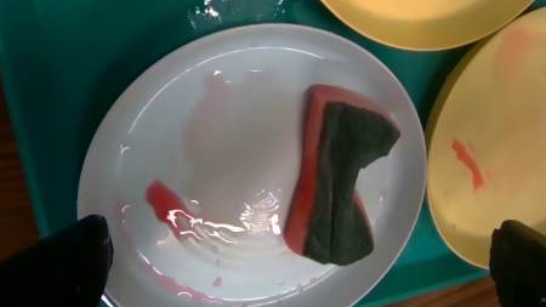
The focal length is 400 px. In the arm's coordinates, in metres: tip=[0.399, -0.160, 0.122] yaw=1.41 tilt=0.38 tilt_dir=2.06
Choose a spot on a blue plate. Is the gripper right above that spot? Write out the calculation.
Blue plate: at (217, 135)
Going straight down, the gripper lands at: (232, 111)
Gap right in the picture ≈ -0.008 m
Gap up in the picture ≈ -0.012 m
Picture right, in the arm's axes = (cos(yaw), sin(yaw)) = (cos(1.41), sin(1.41)) = (0.160, 0.987)
Picture up, in the arm's axes = (-sin(yaw), cos(yaw)) = (-0.987, 0.160)
Move = gap right × picture right + gap up × picture up = -0.008 × (0.160, 0.987) + (-0.012) × (-0.987, 0.160) = (0.011, -0.010) m
Goal = tip + move = (0.399, -0.160) + (0.011, -0.010) = (0.410, -0.170) m
Distance to move = √(0.011² + (-0.010)²) = 0.015 m
Lined up (within 0.02 m)? 0.015 < 0.02, so yes
